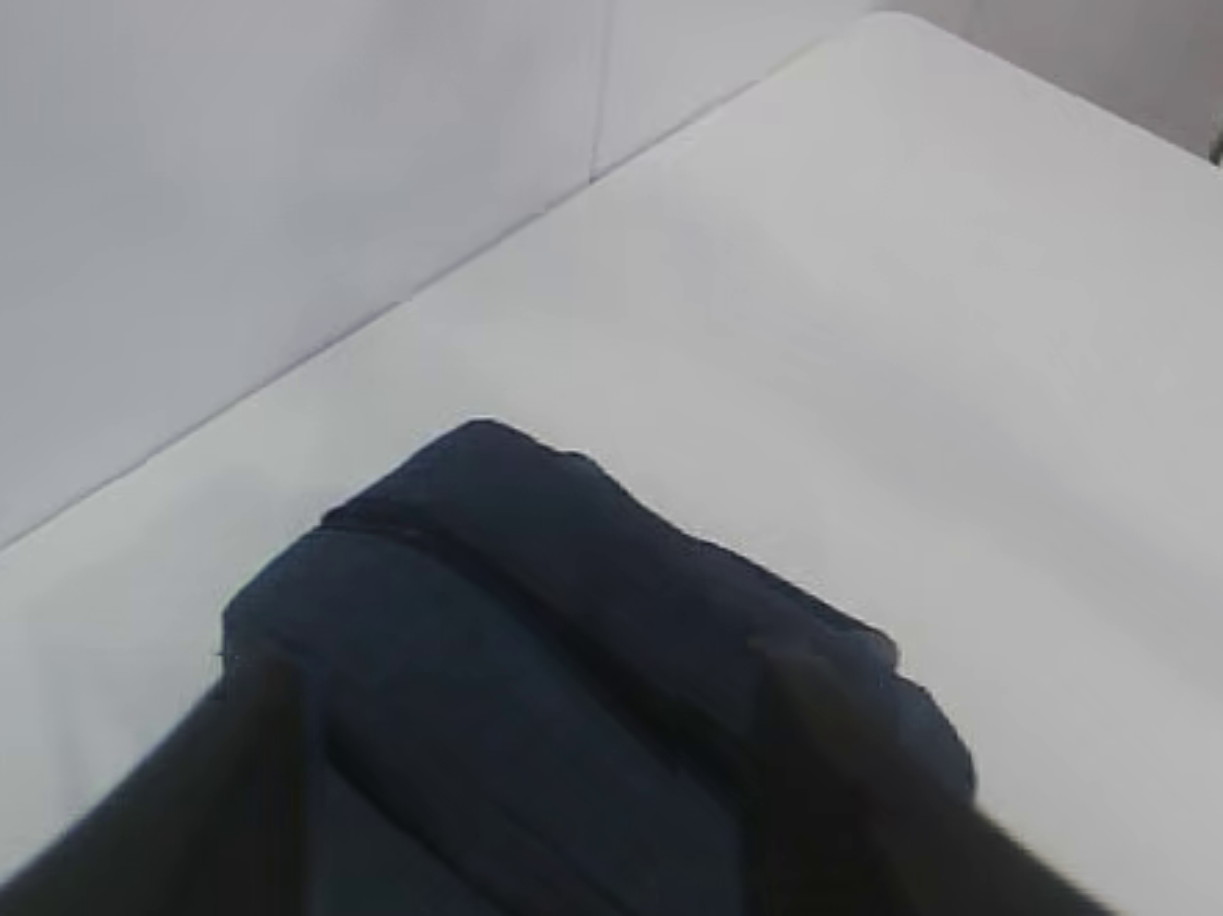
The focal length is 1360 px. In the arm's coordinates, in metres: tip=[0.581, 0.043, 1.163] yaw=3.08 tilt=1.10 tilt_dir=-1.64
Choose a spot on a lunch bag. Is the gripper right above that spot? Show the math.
Lunch bag: pixel (557, 715)
Where the gripper would land: below the image
Offset right in the image ≈ 0.014 m
Offset up in the image ≈ 0.125 m
Image right, in the arm's axes = (cos(yaw), sin(yaw)) = (cos(3.08), sin(3.08)) = (-0.998, 0.062)
Image up, in the arm's axes = (-sin(yaw), cos(yaw)) = (-0.062, -0.998)
Move = offset right · image right + offset up · image up = 0.014 · (-0.998, 0.062) + 0.125 · (-0.062, -0.998) = (-0.022, -0.124) m
Target = tip + move = (0.581, 0.043) + (-0.022, -0.124) = (0.559, -0.081) m
Distance to move = √((-0.022)² + (-0.124)²) = 0.126 m
Lined up (within 0.02 m)? 0.126 ≥ 0.02, so no
